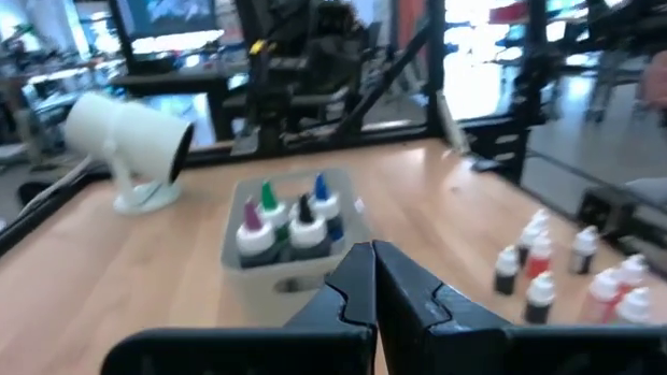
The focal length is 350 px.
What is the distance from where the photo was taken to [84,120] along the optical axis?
49.3 centimetres

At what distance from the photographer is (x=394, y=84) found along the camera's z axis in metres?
0.766

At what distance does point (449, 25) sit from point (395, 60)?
0.412ft

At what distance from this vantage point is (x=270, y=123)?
28.97 inches

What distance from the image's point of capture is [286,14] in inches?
20.48

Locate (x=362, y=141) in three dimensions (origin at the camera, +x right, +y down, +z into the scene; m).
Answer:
(0.063, -0.102, 0.772)

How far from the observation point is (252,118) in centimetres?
73.4

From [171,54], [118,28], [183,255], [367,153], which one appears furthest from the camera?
[171,54]

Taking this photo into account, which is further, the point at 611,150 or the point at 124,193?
the point at 611,150

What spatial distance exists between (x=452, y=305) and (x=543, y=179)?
2.977m

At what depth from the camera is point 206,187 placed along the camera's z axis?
62.9 cm

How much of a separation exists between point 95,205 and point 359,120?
0.531 metres

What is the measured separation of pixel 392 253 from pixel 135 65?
53.07 inches

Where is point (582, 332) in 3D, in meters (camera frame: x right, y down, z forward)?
(0.026, 0.015, 0.035)

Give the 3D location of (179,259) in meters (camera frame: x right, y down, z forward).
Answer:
(-0.190, 0.089, 0.430)

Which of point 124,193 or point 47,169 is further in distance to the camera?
point 47,169

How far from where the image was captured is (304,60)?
46.4 cm

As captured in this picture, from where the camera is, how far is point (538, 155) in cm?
301.9

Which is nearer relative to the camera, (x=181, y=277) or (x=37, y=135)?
(x=181, y=277)

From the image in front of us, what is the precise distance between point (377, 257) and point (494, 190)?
49.5 cm

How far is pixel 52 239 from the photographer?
19.72 inches

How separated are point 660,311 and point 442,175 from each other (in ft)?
1.107

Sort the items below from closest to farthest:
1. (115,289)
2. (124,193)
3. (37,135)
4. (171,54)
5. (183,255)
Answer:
(115,289), (183,255), (124,193), (171,54), (37,135)
